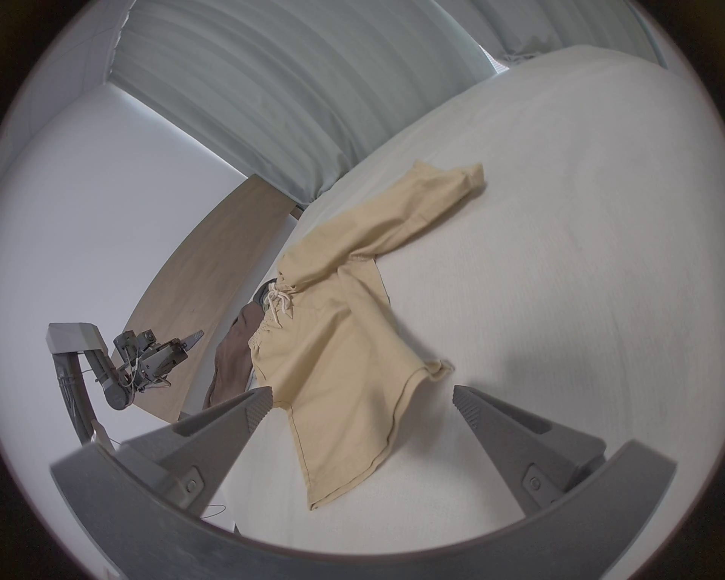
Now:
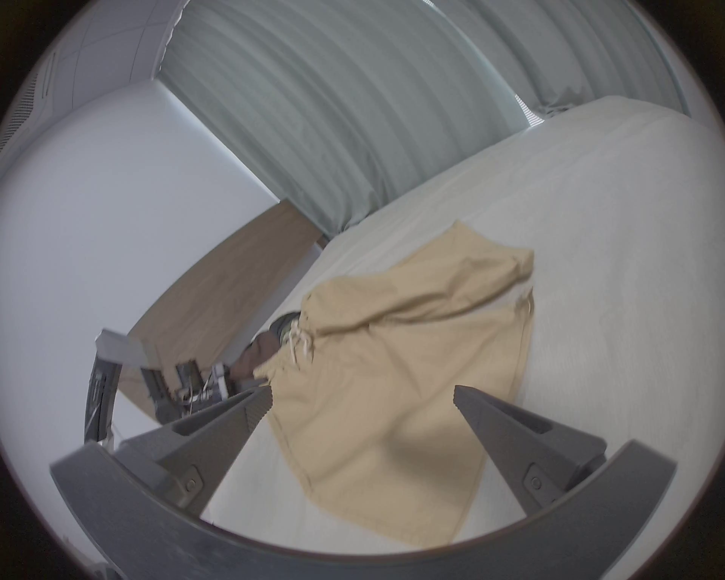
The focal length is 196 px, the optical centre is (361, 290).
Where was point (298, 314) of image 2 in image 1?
[276, 278]
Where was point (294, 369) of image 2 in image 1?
[277, 329]
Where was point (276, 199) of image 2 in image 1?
[245, 177]
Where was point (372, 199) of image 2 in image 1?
[341, 161]
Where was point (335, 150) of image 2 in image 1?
[297, 116]
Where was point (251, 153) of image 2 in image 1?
[212, 135]
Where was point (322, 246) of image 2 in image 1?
[297, 216]
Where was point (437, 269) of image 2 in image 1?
[392, 197]
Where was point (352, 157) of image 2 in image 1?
[315, 122]
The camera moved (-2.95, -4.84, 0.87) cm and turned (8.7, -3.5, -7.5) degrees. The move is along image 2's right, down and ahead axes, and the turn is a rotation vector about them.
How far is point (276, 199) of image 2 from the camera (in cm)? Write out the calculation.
Match in image 1: (245, 177)
Lens distortion: too large to triangulate
Estimated depth ≈ 132.0 cm
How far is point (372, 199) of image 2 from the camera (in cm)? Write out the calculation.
Match in image 1: (341, 161)
Lens distortion: too large to triangulate
Estimated depth ≈ 113.1 cm
